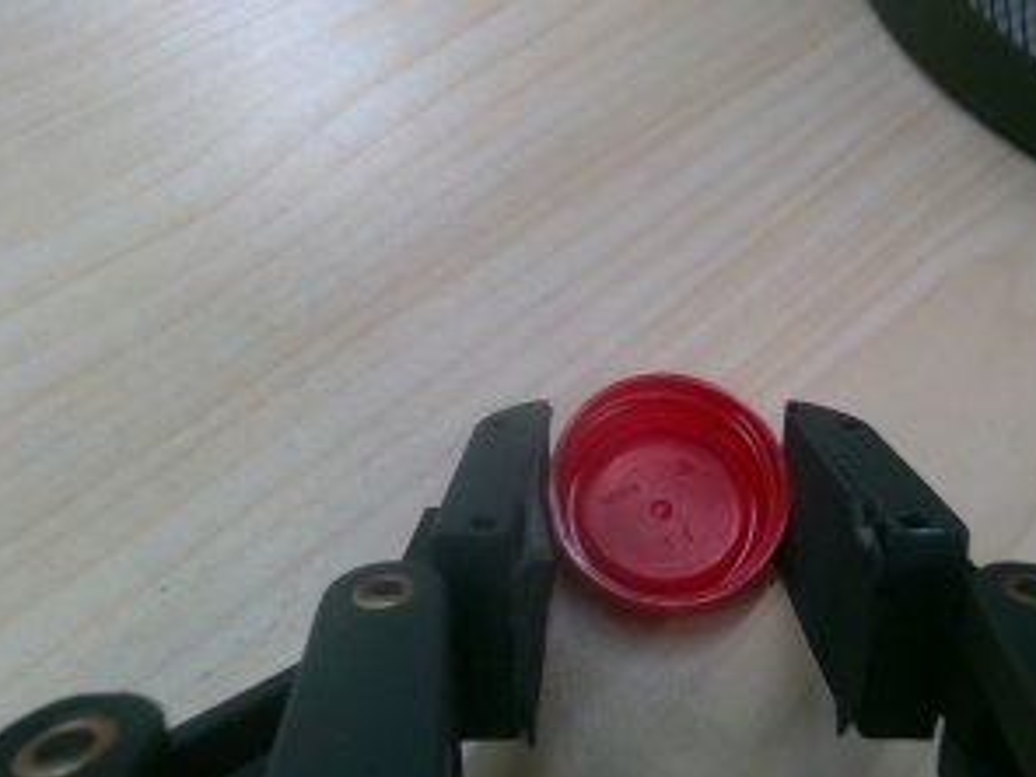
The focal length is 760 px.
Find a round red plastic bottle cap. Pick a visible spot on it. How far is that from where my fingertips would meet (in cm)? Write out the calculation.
Where the fingertips would meet: pixel (660, 470), depth ~ 11.4 cm
Round red plastic bottle cap: pixel (670, 463), depth ~ 9.7 cm
Ahead = object depth - fingertip depth = 9.7 - 11.4 = -1.7 cm
Right of the fingertips ~ 0.0 cm
Down from the fingertips ~ -0.2 cm
Straight-line distance = sqrt(ahead**2 + right**2 + down**2) = sqrt((-1.7)**2 + 0.0**2 + (-0.2)**2) = 1.7 cm
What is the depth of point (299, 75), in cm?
15.1
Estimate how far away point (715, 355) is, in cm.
12.6
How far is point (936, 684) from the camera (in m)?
0.074
